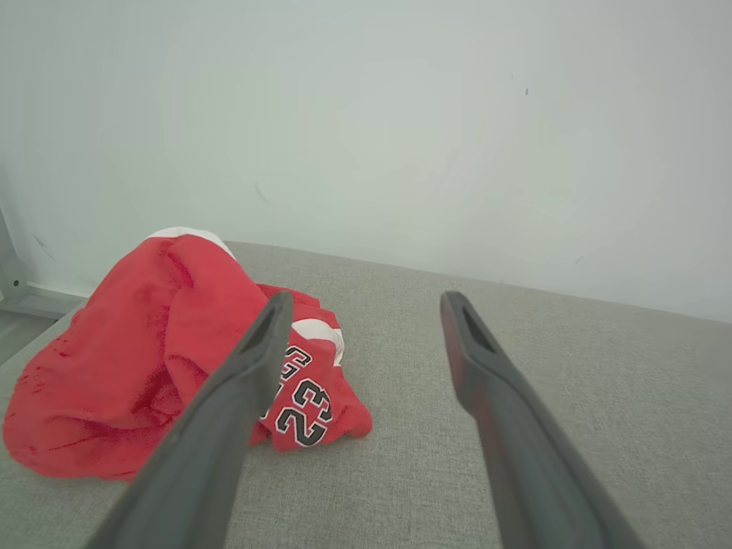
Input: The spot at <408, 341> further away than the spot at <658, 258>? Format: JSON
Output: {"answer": false}
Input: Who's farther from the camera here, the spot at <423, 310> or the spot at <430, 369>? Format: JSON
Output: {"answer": "spot at <423, 310>"}
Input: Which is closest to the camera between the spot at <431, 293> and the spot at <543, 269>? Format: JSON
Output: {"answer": "spot at <431, 293>"}
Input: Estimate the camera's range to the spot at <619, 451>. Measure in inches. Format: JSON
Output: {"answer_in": 10.7}
